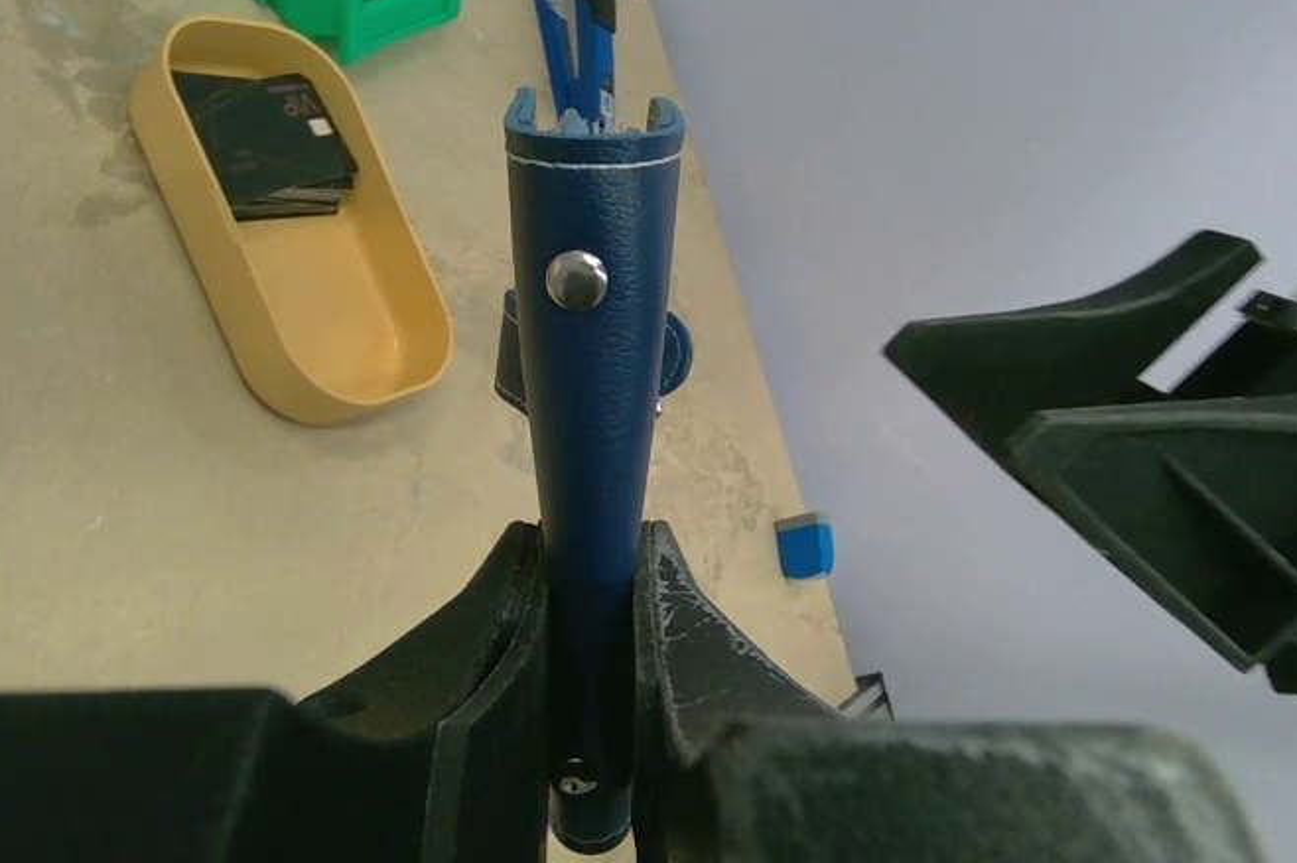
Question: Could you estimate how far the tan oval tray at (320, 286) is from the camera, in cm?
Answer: 42.2

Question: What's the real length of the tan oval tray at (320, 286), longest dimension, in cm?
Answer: 19.1

